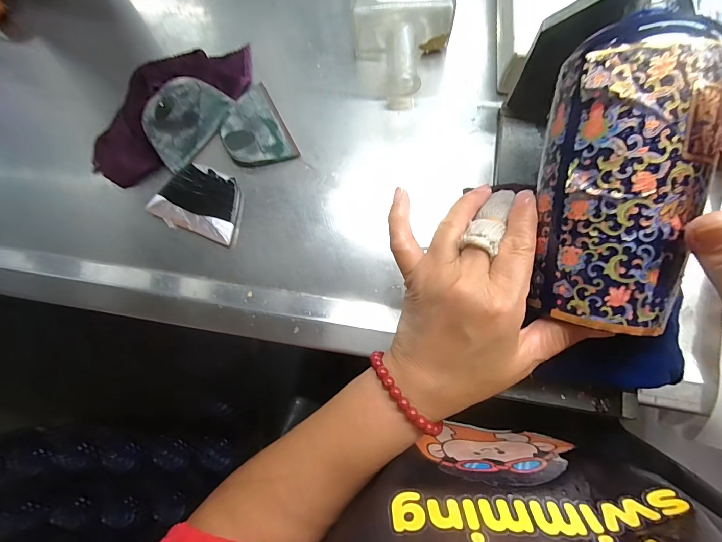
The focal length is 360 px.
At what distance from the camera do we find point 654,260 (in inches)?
7.23

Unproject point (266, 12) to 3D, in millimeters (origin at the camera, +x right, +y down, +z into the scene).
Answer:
(-98, -268, 374)

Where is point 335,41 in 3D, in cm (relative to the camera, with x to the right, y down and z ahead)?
(-2.5, -22.7, 35.7)

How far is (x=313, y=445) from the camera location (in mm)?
239

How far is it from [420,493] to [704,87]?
251 mm

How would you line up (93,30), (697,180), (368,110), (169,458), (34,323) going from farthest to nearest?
(34,323) > (169,458) > (93,30) > (368,110) > (697,180)

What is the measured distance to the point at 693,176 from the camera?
0.583 ft

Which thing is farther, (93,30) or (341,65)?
(93,30)

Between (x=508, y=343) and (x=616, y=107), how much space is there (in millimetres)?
134

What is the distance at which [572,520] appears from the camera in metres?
0.189

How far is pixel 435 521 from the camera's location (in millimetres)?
185

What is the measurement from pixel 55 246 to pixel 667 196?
1.911 ft

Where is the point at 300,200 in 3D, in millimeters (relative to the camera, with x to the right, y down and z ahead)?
(-55, -64, 328)

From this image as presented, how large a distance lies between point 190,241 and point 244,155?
9.4 centimetres

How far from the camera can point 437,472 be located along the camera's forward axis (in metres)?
0.226

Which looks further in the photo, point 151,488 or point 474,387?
point 151,488

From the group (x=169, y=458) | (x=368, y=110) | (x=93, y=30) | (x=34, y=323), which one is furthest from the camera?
(x=34, y=323)

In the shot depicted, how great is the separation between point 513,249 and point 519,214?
31 millimetres

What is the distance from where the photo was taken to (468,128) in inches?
13.20

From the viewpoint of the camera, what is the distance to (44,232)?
0.446 m

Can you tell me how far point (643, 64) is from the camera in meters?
0.178

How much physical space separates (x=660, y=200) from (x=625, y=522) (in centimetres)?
16.4

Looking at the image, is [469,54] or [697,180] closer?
[697,180]
